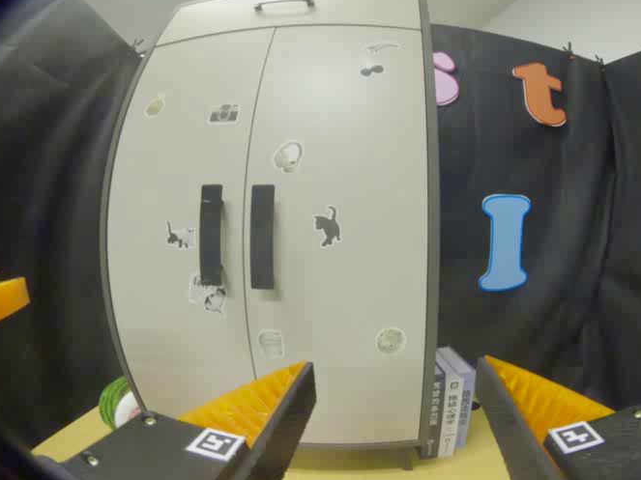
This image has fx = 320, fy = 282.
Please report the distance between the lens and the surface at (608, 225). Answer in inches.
~25.4 inches

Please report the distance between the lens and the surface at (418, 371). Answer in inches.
~16.9 inches

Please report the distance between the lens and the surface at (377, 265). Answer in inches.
~16.5 inches

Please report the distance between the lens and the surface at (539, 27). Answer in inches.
~36.1 inches

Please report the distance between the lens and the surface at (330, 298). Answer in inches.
~16.9 inches

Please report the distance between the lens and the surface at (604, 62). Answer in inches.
~22.6 inches

